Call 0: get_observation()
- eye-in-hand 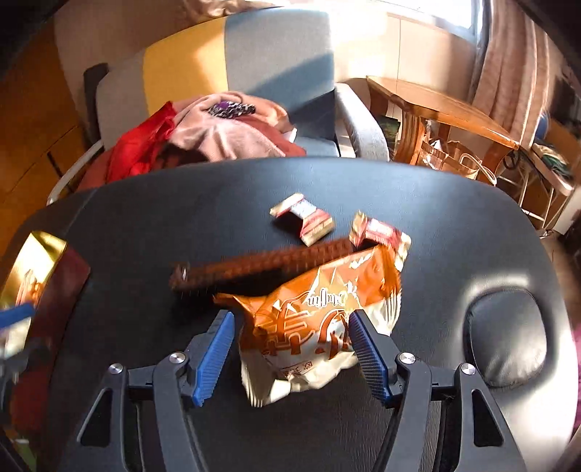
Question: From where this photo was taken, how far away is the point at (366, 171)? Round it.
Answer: 28 centimetres

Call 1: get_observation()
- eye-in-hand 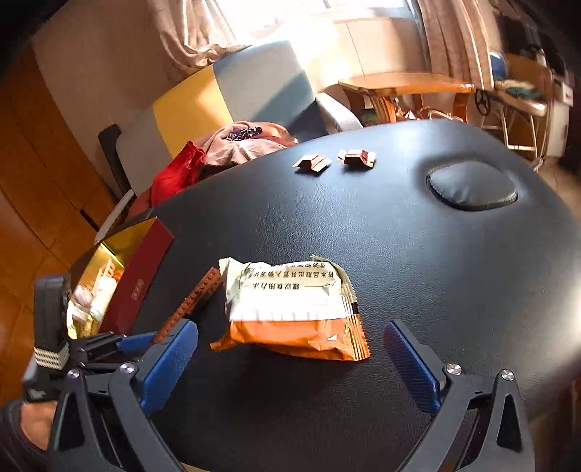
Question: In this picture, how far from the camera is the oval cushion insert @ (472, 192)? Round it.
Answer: 22 centimetres

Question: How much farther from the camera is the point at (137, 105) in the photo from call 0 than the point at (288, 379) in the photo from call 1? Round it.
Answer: 46 centimetres

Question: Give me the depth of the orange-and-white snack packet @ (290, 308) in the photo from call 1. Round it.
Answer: 15 centimetres

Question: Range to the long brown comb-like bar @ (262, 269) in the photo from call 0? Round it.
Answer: 18 centimetres

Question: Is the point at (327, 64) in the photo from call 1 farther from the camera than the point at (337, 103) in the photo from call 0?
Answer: yes

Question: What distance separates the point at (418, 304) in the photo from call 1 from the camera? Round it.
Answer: 17 centimetres

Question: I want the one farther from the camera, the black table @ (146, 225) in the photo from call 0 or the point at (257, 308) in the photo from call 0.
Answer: the black table @ (146, 225) in the photo from call 0

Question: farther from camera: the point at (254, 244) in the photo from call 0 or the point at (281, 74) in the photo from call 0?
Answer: the point at (281, 74) in the photo from call 0

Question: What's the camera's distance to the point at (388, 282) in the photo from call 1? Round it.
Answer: 19 centimetres

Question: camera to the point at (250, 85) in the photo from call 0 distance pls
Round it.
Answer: 61 centimetres

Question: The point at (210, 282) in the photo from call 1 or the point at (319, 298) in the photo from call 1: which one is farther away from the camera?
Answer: the point at (210, 282) in the photo from call 1

